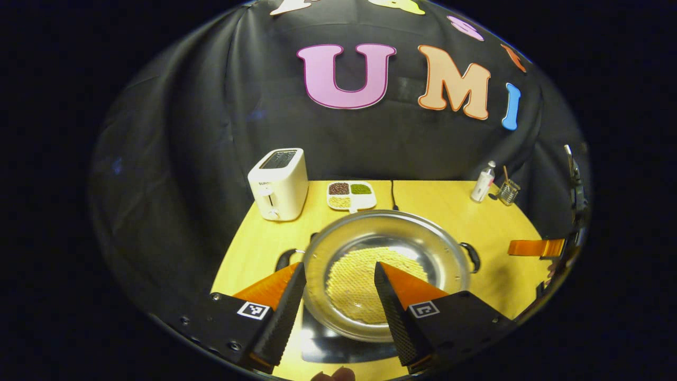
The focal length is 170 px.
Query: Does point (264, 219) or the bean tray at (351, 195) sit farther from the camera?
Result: The bean tray at (351, 195).
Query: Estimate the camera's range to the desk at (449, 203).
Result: 518 millimeters.
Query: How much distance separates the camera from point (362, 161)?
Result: 629 millimeters.
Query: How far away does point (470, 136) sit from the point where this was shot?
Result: 484 millimeters.
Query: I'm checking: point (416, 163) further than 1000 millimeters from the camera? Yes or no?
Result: No.
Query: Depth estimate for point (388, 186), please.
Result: 614 millimeters.
